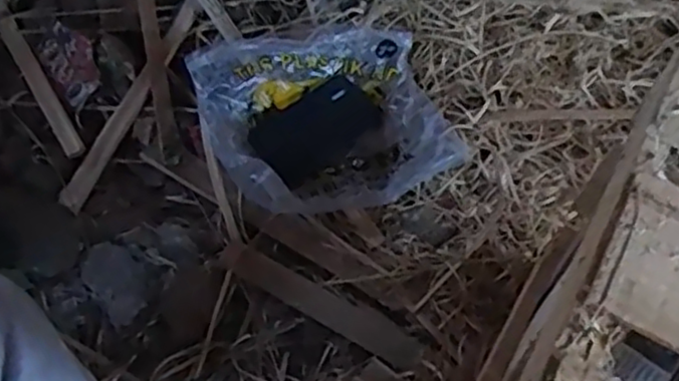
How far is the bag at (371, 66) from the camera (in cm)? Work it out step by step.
Edges: (211, 145), (467, 145)
Real size ~ 29.2 cm
Size in the image = 467 - 211 = 256 px
Focal length ~ 700 px
Depth = focal length * real size / size in the image = 700 * 29.2 / 256 = 79.8 cm
